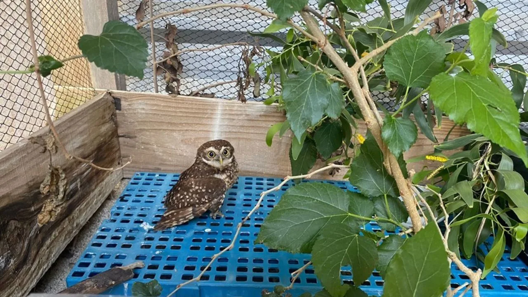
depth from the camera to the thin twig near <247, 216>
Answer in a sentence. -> The depth of the thin twig near <247, 216> is 63.9 cm.
